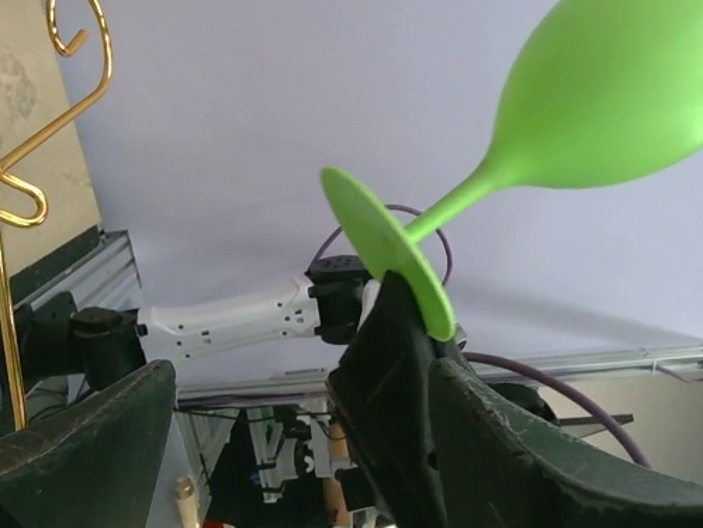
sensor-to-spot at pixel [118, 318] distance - 0.566 m.
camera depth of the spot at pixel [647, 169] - 0.202 m.
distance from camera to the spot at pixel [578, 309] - 0.831 m.
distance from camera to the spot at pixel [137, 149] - 0.813 m.
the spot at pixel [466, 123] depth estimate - 0.764 m.
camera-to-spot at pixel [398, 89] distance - 0.760 m.
